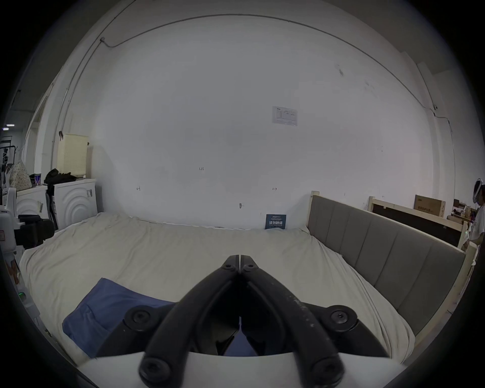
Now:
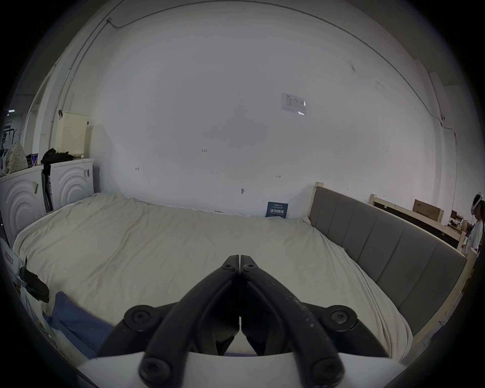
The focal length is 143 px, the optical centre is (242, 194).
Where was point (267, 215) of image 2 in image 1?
[266, 227]
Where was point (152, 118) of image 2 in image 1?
[150, 139]
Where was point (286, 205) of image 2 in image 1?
[284, 216]
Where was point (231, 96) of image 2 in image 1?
[223, 114]
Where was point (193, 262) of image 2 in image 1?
[195, 276]
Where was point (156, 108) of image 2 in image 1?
[153, 130]
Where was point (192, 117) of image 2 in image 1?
[187, 137]
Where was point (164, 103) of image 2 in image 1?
[160, 125]
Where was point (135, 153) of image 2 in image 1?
[136, 174]
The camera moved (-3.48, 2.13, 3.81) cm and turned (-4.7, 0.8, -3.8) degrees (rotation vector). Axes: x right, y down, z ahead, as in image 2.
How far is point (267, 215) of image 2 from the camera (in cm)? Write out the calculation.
In image 1: (266, 227)
Lens distortion: small
With the camera's turn undone = (266, 227) rotated by (4.7, -0.8, 3.8) degrees = (262, 216)
Shift in x = 262 - 267 = -5 px, too small to triangulate
Depth by eye: about 119.2 cm
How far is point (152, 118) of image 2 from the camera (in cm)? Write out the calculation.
In image 1: (150, 139)
Lens distortion: too large to triangulate
Depth by eye: about 97.5 cm
